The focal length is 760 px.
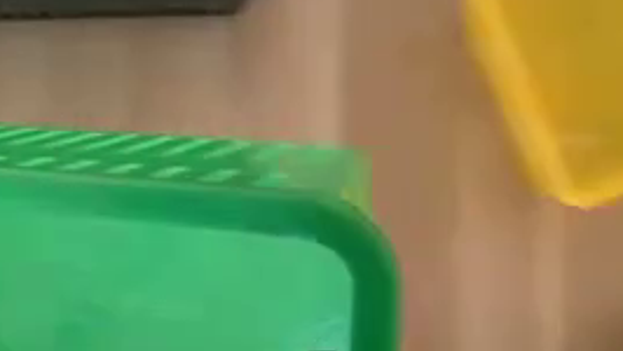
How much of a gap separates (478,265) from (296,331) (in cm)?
19.1

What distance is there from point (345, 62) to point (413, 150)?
0.164 ft

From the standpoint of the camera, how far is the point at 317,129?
1.115 feet

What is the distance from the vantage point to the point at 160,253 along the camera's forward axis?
0.159 meters

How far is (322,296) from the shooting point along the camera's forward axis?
0.154 meters

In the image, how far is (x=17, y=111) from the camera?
0.335m

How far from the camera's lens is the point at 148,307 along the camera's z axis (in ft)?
0.534

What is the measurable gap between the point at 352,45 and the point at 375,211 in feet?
0.247

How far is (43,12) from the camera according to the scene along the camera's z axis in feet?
1.063

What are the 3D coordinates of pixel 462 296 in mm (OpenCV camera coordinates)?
(65, 53, 330)

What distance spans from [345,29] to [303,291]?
0.706ft

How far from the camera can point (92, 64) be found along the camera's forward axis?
0.341 meters

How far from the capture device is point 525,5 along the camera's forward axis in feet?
1.159

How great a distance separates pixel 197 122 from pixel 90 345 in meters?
0.181

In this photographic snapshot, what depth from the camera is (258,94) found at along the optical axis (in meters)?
0.342

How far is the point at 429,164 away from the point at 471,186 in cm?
2.1

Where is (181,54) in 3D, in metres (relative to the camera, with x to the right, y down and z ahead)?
(-0.058, -0.053, 0.344)

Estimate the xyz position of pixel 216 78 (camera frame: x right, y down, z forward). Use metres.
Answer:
(-0.042, -0.042, 0.342)
